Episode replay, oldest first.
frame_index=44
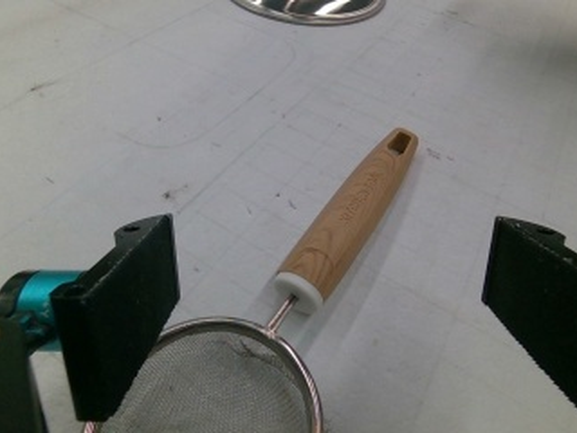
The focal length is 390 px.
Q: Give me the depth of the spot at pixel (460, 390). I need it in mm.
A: 141 mm
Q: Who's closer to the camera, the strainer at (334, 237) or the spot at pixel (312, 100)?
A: the strainer at (334, 237)
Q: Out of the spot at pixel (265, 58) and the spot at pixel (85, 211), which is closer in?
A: the spot at pixel (85, 211)
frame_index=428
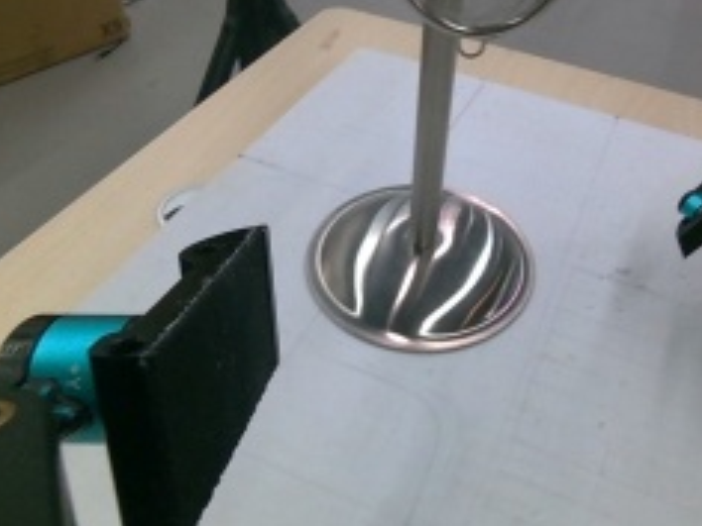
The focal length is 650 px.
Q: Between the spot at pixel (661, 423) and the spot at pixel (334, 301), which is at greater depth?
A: the spot at pixel (334, 301)
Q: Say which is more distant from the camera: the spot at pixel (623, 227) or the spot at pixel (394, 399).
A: the spot at pixel (623, 227)
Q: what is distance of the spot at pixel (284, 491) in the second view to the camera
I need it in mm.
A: 323 mm
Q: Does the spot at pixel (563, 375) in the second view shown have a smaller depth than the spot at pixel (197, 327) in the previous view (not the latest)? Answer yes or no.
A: no
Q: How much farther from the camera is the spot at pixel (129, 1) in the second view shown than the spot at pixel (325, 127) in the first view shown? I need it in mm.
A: 1798 mm
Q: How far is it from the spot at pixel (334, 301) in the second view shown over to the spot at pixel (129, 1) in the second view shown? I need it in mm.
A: 1937 mm
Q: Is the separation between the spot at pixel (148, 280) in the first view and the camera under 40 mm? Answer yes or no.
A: no
